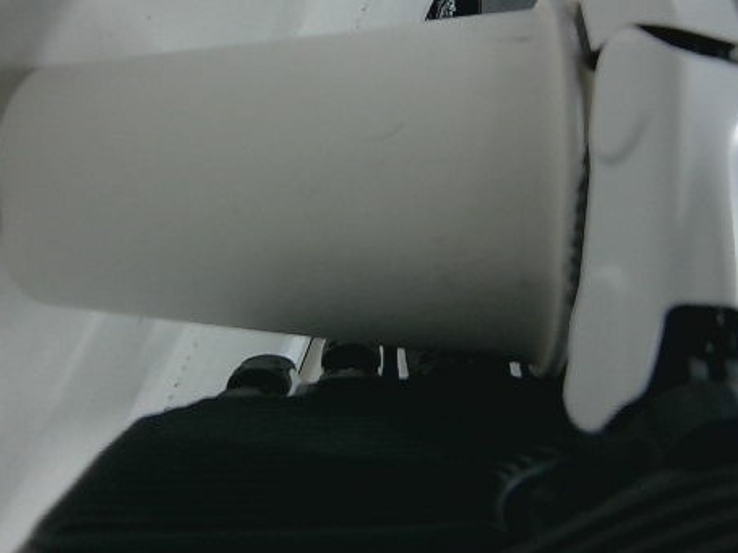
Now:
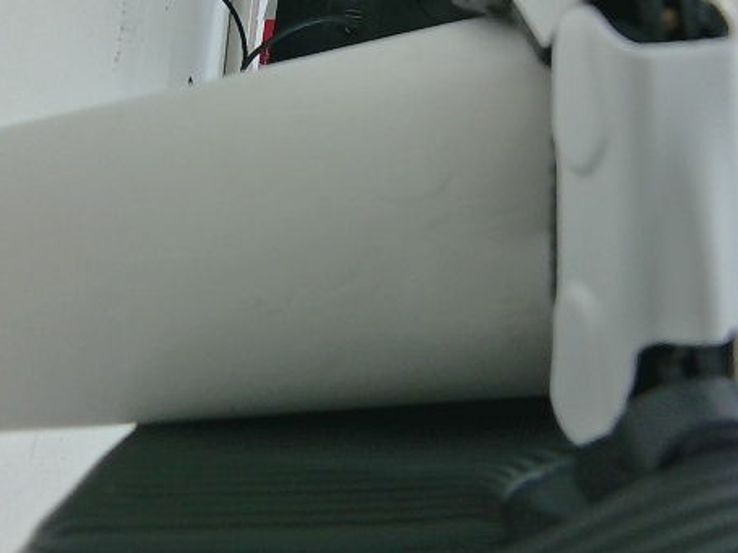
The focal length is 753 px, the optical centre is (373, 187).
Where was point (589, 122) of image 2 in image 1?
moved
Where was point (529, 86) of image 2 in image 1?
moved
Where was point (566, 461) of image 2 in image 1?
on the gripper
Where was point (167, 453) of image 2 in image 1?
on the gripper
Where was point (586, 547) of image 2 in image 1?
on the gripper
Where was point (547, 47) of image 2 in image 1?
on the gripper
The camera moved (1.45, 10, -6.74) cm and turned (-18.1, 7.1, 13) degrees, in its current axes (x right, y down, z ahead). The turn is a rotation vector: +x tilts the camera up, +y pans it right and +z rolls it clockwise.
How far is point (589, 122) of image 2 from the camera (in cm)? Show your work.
Match in image 1: it moved, so can't triangulate
Depth ≈ 8.0 cm
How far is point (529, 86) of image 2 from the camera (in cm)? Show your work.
Match in image 1: it moved, so can't triangulate
Depth ≈ 10.3 cm
